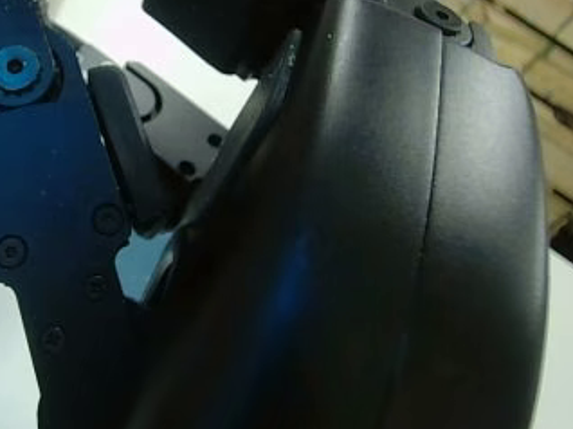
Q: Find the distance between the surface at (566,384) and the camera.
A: ~0.450 meters
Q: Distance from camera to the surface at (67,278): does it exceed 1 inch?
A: yes
